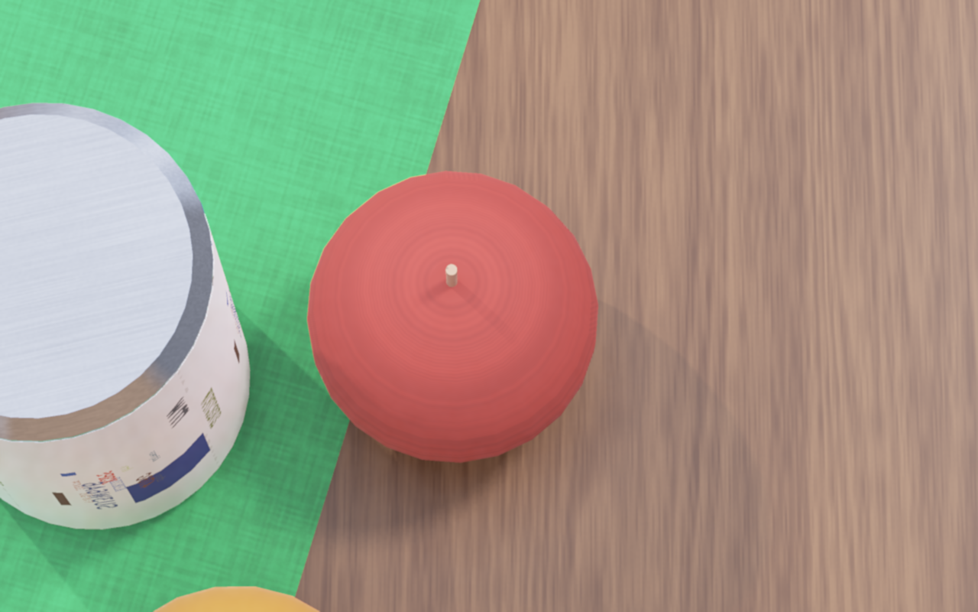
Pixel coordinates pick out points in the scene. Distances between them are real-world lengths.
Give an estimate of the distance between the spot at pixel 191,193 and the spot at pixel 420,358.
About 7.2 centimetres
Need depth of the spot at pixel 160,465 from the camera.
About 65.7 centimetres
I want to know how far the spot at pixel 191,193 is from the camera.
About 61.4 centimetres
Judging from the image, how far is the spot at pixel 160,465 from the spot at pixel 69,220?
About 7.3 centimetres
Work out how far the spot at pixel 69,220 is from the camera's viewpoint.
About 60.9 centimetres
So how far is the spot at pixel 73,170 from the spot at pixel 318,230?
About 12.1 centimetres
